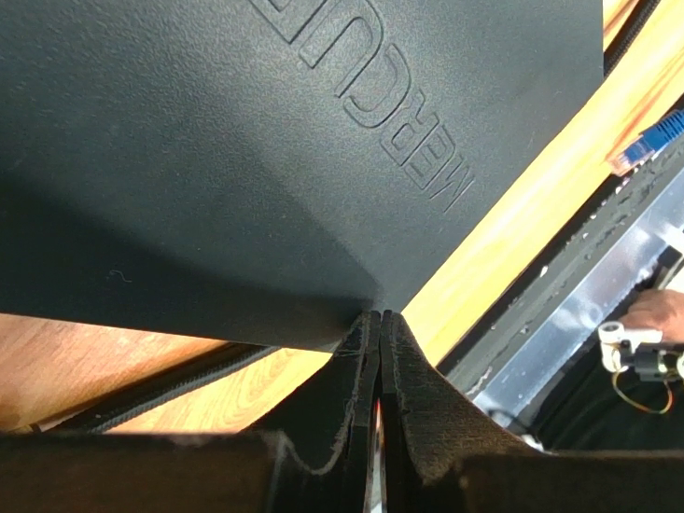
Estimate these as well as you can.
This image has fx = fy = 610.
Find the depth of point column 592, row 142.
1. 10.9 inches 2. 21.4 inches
1
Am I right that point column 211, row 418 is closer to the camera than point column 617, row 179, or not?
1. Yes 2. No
1
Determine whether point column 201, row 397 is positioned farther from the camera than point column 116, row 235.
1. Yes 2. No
1
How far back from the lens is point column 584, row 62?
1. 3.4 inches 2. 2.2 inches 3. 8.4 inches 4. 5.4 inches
4
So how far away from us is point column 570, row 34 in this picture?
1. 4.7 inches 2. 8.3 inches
1
